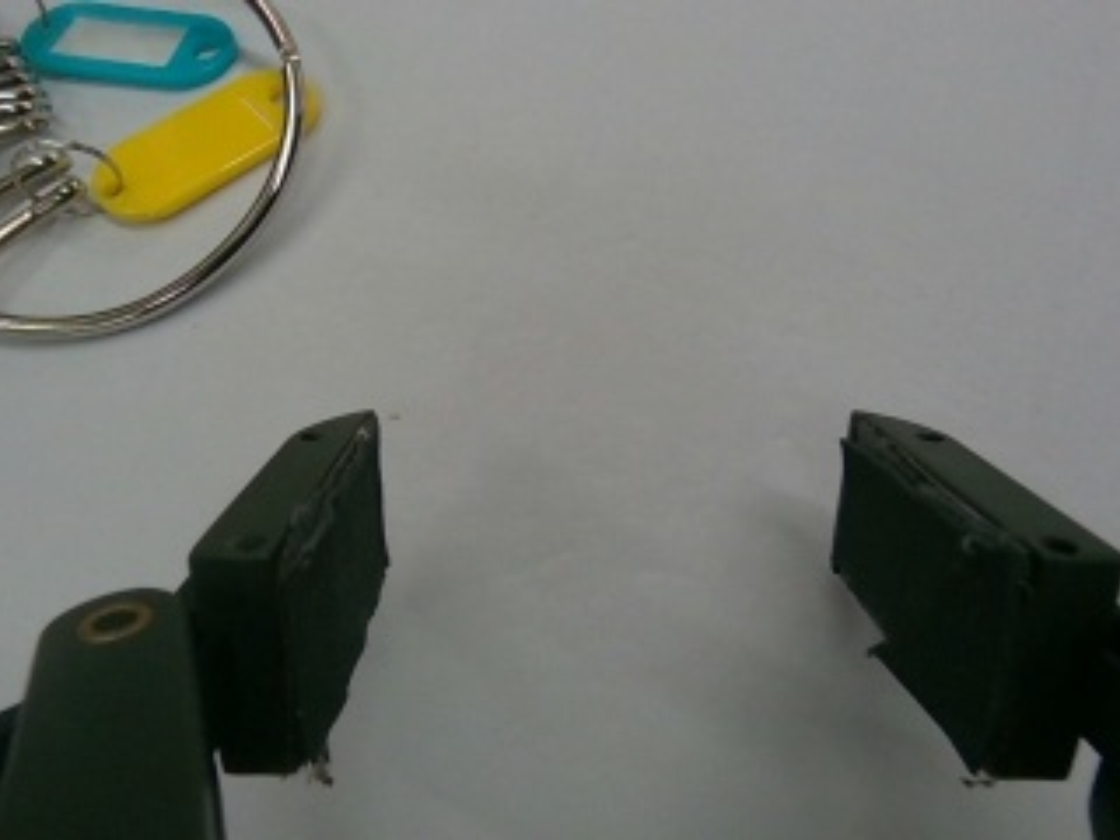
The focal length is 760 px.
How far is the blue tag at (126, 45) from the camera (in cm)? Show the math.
True size ≈ 4.9 cm
Endpoints: (22, 36), (235, 55)
Apparent size = √((235 - 22)² + (55 - 36)²) = 214 px
Distance = focal length · true size / apparent size = 760 · 4.9 / 214 = 17.4 cm
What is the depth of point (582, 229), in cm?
14.1
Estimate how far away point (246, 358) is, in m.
0.131
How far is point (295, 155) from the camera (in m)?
0.150
